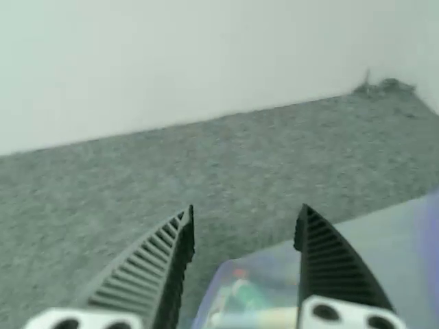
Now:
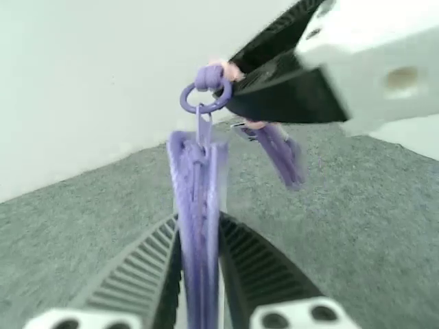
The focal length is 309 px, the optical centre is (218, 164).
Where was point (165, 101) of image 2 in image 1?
[276, 65]
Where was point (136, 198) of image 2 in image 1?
[222, 173]
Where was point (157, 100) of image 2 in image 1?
[268, 63]
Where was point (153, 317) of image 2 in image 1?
on the gripper
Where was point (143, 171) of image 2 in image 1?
[233, 140]
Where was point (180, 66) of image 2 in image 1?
[307, 27]
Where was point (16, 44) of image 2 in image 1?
out of view
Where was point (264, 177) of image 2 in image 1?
[366, 186]
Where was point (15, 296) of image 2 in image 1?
[94, 252]
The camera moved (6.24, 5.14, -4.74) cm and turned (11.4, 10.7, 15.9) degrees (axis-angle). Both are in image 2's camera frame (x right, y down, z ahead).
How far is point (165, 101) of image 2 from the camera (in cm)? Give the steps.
Same point in image 1: (276, 65)
Lens distortion: small
Without the rotation = (276, 65) rotated by (-11.4, -10.7, -15.9) degrees = (198, 126)
Shift in x = 198 - 165 = 33 px
Pixels from centre = 198 - 218 = -20 px
Depth = (focal length * move right - pixels from centre * move ahead) / shift = (309 * 6.24 - (-20) * (-4.74)) / 33 = (1928.16 - 94.8) / 33 = 1833.36 / 33 = 55.6 cm
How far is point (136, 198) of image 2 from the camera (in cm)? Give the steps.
Same point in image 1: (222, 173)
Lens distortion: small
Without the rotation = (222, 173) rotated by (-11.4, -10.7, -15.9) degrees = (175, 242)
Shift in y = 242 - 198 = 44 px
Pixels from centre = 242 - 164 = 78 px
Depth = (focal length * move down - pixels from centre * move ahead) / shift = (309 * 5.14 - 78 * (-4.74)) / 44 = (1588.26 - (-369.72)) / 44 = 1957.98 / 44 = 44.5 cm
